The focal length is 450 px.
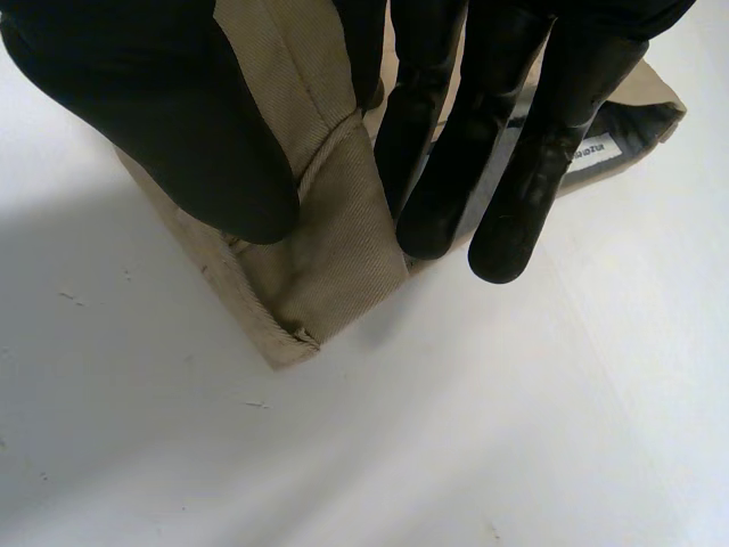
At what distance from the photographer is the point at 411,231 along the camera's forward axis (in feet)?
0.397

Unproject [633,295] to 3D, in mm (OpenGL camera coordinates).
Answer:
(158, -15, -258)

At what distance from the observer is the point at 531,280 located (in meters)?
0.220

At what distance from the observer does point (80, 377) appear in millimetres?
123

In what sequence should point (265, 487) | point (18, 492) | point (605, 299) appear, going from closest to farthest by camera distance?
1. point (18, 492)
2. point (265, 487)
3. point (605, 299)

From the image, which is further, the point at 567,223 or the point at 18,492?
the point at 567,223

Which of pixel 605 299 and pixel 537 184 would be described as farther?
pixel 605 299

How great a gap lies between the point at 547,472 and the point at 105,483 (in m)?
0.171

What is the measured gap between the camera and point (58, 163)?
0.134 m

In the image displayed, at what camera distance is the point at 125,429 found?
0.125 meters

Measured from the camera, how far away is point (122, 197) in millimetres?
140

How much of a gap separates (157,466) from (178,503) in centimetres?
1.2

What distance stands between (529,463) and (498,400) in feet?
0.098

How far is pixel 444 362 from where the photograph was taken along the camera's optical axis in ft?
0.600

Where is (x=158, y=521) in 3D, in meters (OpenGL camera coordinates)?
(-0.056, -0.070, -0.123)

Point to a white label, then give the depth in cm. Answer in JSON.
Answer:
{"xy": [592, 148], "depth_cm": 25.9}

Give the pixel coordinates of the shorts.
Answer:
(332, 228)

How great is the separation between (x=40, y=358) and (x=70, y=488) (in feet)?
0.115

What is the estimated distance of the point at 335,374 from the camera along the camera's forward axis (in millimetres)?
159
